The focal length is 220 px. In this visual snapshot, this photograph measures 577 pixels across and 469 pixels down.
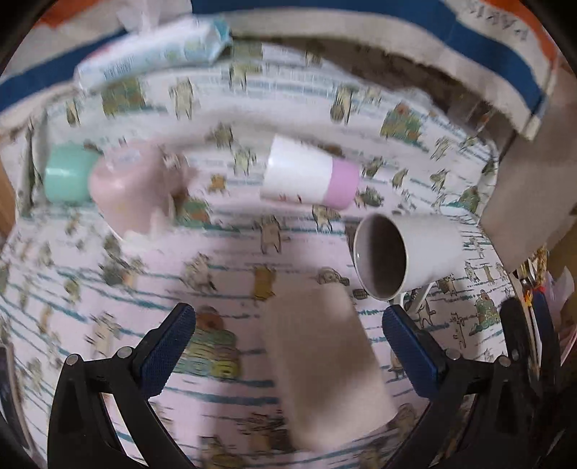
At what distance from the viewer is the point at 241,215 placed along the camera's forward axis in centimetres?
25.5

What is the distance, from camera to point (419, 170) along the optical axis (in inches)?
13.41

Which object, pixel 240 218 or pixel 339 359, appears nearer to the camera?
pixel 339 359

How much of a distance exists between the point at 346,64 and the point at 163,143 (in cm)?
31.2

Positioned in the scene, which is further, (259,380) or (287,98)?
(287,98)

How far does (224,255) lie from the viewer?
0.722 ft

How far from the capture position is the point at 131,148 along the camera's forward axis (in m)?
0.16

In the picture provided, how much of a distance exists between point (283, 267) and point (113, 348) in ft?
0.63

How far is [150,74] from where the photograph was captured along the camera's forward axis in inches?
6.75

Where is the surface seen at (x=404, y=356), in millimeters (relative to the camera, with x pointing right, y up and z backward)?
(51, -51, -78)

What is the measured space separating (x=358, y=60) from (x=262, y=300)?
16.78 inches

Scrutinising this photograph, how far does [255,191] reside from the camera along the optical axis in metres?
0.28

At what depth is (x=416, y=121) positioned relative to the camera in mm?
255

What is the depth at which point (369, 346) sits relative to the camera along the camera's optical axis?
0.12 meters

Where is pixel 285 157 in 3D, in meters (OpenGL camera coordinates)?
(-0.003, 0.088, -0.222)

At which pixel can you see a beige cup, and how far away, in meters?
[325,364], 0.109 meters

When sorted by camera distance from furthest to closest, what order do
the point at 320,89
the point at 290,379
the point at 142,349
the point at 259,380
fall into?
the point at 320,89 > the point at 259,380 > the point at 290,379 > the point at 142,349

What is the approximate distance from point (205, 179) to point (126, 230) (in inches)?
5.35
